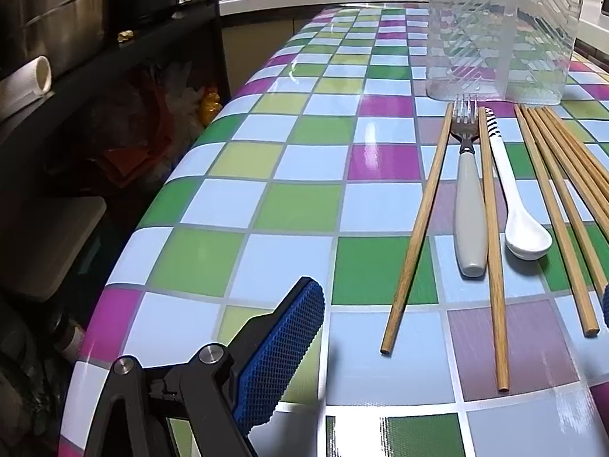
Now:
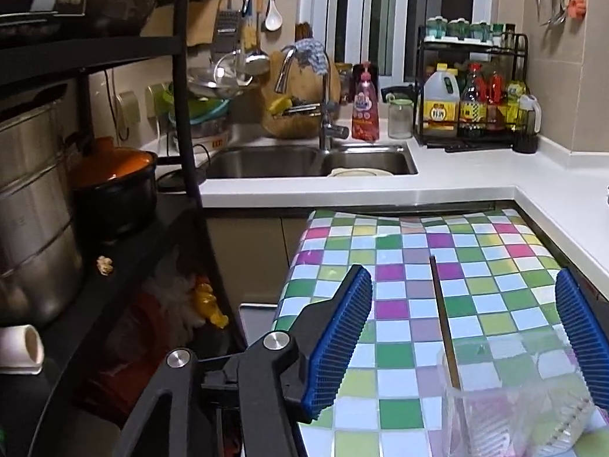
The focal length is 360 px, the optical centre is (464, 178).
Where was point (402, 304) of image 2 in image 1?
[402, 33]
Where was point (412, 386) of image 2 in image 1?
[403, 61]
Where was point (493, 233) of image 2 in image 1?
hidden
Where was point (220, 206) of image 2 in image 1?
[236, 13]
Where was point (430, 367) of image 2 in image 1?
[422, 56]
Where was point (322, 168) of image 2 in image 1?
out of view
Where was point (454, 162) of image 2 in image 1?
out of view
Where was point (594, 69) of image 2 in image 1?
out of view
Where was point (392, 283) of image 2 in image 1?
[394, 27]
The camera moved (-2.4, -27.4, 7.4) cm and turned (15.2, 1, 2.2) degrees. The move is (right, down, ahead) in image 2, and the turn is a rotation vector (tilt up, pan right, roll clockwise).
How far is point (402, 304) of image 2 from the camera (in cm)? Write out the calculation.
Match in image 1: (402, 33)
Lens distortion: too large to triangulate
Depth by eye ~ 52.0 cm
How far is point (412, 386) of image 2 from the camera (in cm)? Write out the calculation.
Match in image 1: (403, 61)
Lens distortion: too large to triangulate
Depth by eye ~ 37.5 cm
